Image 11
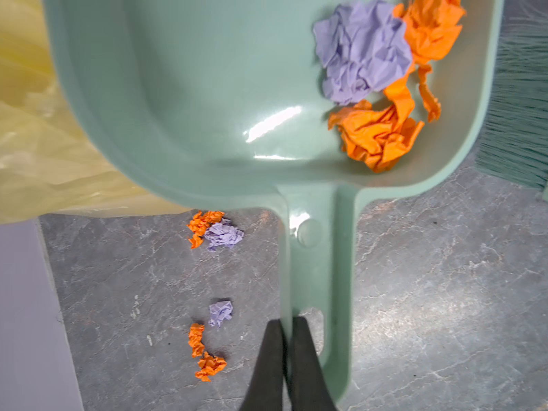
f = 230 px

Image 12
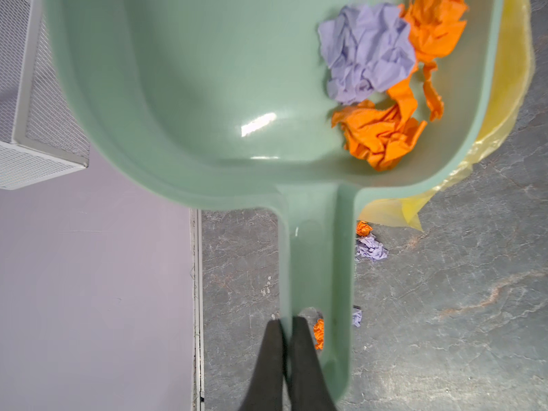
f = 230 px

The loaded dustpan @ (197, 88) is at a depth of 91 mm.
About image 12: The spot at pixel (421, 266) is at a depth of 347 mm.
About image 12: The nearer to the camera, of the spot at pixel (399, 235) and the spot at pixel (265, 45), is the spot at pixel (265, 45).
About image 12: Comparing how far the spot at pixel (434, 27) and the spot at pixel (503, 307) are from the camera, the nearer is the spot at pixel (434, 27).
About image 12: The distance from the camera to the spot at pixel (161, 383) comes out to 478 mm.
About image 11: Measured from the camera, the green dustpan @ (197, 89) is 97 mm away.
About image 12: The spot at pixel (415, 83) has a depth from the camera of 105 mm.
